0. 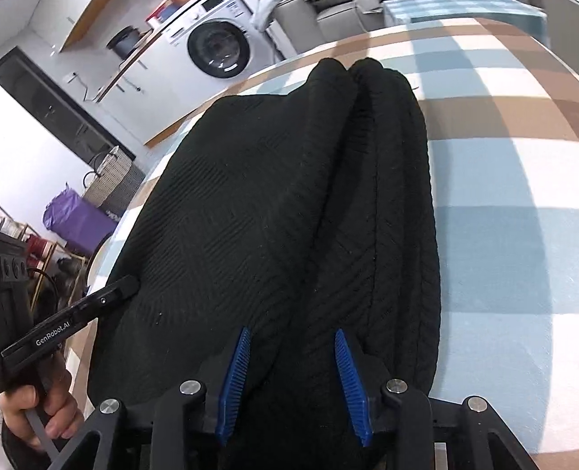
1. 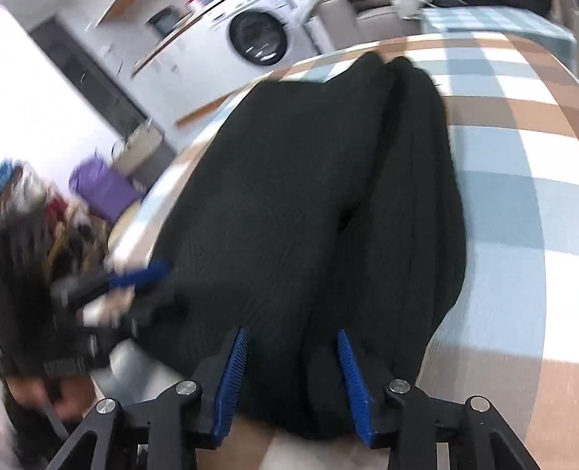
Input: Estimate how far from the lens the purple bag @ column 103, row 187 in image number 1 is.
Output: About 1.35 m
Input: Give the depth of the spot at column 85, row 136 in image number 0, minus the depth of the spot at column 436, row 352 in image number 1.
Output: 2.37 m
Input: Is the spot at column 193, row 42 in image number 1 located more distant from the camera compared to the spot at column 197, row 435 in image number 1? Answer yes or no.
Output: Yes
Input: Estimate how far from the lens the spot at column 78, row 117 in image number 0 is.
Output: About 2.25 m
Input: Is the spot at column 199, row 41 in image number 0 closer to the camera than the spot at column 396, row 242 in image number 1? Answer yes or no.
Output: No
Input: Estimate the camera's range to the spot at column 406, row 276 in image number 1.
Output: About 0.13 m
